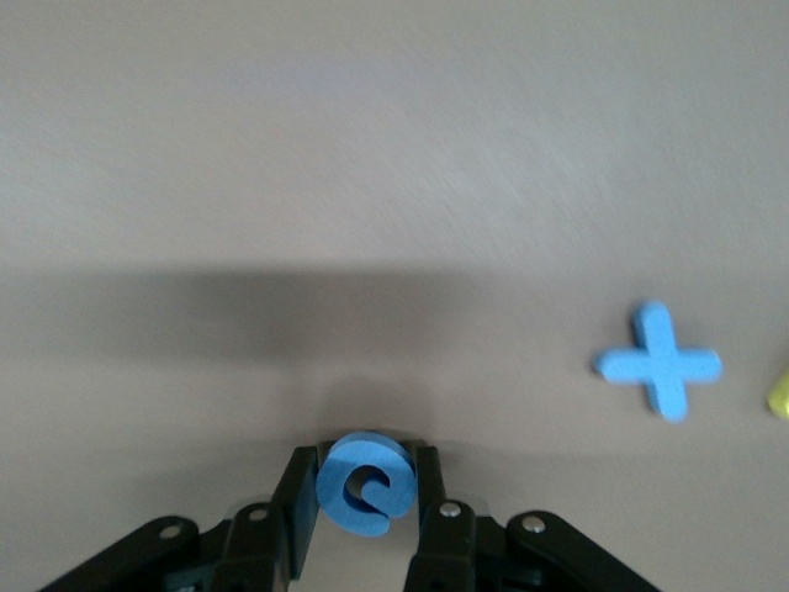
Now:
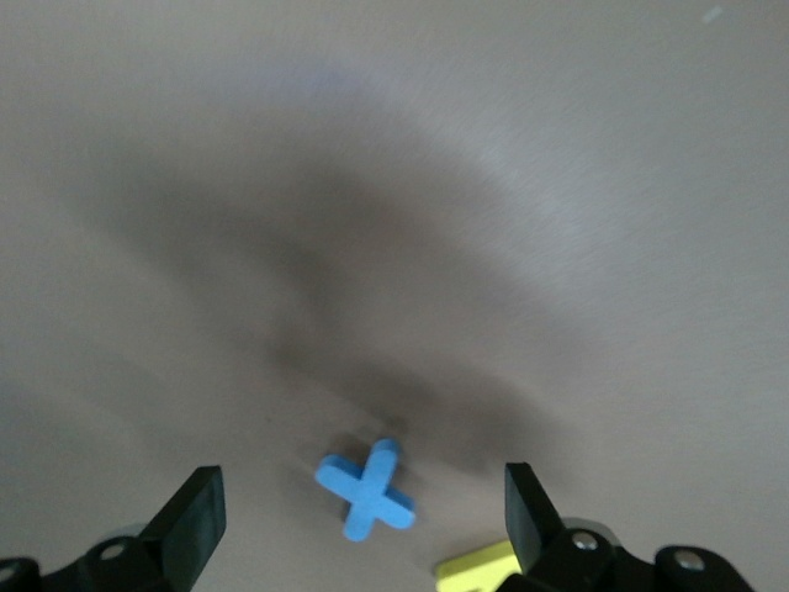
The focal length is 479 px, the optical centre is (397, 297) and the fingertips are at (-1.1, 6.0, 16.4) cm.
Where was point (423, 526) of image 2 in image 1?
[731, 368]
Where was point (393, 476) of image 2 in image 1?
[676, 331]
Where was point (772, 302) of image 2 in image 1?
out of view
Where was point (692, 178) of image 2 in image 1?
out of view
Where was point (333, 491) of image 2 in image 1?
[627, 383]
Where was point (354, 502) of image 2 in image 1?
[654, 381]
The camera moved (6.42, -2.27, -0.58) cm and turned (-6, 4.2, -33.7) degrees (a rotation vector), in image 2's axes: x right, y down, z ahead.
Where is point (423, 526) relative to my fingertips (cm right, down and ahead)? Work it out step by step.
Same point in image 1: (731, 368)
Lens distortion: small
Corrected for the turn = (731, 368) rotated by (6, -4.2, 33.7) degrees = (601, 470)
Disparity in x = 601 - 423 = 178 px
Pixels from centre = 601 - 397 = 204 px
Depth = (focal length * move right - pixels from centre * move ahead) / disparity = (479 * 6.42 - 204 * (-0.58)) / 178 = (3075.18 - (-118.32)) / 178 = 3193.5 / 178 = 17.9 cm
Right of the camera = (x - centre x) * depth / focal length = (423 - 397) * 17.9 / 479 = 1.0 cm
Down from the camera = (y - centre y) * depth / focal length = (526 - 297) * 17.9 / 479 = 8.6 cm
Offset = (right, down, depth) - fingertips = (1.0, 8.6, 17.9) - (-1.1, 6.0, 16.4) = (2.1, 2.6, 1.5) cm
Is that point where the fingertips would close? no
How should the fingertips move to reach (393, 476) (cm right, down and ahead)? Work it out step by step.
Same point in image 1: (676, 331)
Lens distortion: small
Corrected for the turn = (676, 331) rotated by (6, -4.2, 33.7) degrees = (581, 415)
Disparity in x = 581 - 393 = 188 px
Pixels from centre = 581 - 397 = 184 px
Depth = (focal length * move right - pixels from centre * move ahead) / disparity = (479 * 6.42 - 184 * (-0.58)) / 188 = (3075.18 - (-106.72)) / 188 = 3181.9 / 188 = 16.9 cm
Right of the camera = (x - centre x) * depth / focal length = (393 - 397) * 16.9 / 479 = -0.1 cm
Down from the camera = (y - centre y) * depth / focal length = (476 - 297) * 16.9 / 479 = 6.3 cm
Offset = (right, down, depth) - fingertips = (-0.1, 6.3, 16.9) - (-1.1, 6.0, 16.4) = (1.0, 0.3, 0.5) cm
Is that point where the fingertips would close? maybe
